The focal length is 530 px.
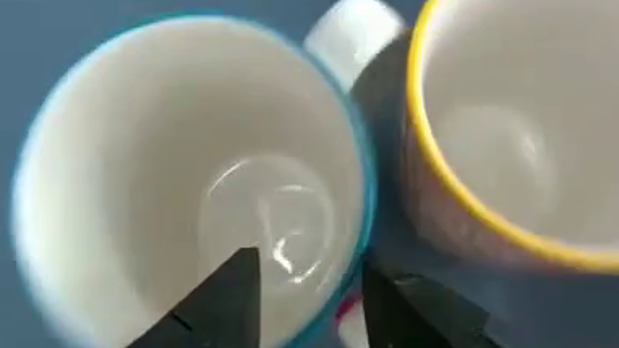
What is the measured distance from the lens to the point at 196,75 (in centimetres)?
13.4

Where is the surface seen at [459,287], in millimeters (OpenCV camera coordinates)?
(60, 46, 217)

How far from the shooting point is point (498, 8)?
0.490 feet

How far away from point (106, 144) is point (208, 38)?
0.04 meters

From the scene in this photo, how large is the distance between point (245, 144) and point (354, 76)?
0.04 meters

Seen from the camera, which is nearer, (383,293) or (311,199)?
(383,293)

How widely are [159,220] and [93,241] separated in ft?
0.08

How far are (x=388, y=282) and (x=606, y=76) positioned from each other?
0.11m

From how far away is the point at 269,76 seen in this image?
134 mm

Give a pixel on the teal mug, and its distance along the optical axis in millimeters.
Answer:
(195, 190), 160 millimeters

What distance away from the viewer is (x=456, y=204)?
11.9 cm

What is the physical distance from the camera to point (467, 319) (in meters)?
0.08

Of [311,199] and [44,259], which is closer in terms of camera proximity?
[44,259]

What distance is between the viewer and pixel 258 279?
93 millimetres

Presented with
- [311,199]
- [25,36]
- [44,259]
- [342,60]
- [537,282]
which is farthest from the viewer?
[25,36]

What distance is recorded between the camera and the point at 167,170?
149 millimetres

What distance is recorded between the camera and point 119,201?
0.446ft

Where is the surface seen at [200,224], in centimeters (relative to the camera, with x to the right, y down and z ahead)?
(-3.5, 1.6, 16.4)
